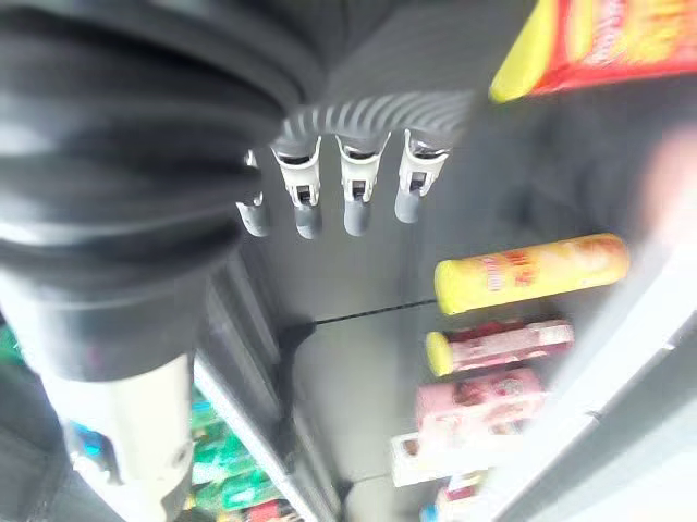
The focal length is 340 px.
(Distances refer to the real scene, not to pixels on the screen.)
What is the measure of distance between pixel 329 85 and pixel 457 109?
0.098ft

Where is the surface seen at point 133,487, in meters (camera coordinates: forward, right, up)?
(0.071, -0.041, -0.043)

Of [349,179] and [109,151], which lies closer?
[109,151]

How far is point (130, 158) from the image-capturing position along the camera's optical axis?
4.3 centimetres

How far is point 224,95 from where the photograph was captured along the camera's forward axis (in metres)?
0.048

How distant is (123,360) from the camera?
60mm

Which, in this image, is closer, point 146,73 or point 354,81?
point 146,73

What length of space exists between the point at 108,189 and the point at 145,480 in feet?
0.201

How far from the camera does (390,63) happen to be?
0.059 meters

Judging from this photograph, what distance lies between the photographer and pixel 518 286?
361 millimetres

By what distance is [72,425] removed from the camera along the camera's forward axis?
2.62 inches

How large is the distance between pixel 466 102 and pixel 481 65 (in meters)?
0.011

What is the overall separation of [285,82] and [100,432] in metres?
0.072

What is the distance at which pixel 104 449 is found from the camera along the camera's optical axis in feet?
0.223

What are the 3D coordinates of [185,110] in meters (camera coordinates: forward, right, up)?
(0.045, -0.019, 0.022)

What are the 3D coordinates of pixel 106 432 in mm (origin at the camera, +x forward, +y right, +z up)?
(66, -43, -30)

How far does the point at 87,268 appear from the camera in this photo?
0.050 metres

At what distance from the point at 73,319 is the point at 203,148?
0.110 ft

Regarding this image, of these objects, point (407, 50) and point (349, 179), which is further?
point (349, 179)

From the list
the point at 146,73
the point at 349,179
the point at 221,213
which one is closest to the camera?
the point at 146,73

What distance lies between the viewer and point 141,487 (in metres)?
0.071

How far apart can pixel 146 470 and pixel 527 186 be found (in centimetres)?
54.6

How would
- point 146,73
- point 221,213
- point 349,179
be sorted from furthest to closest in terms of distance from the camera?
point 349,179 → point 221,213 → point 146,73
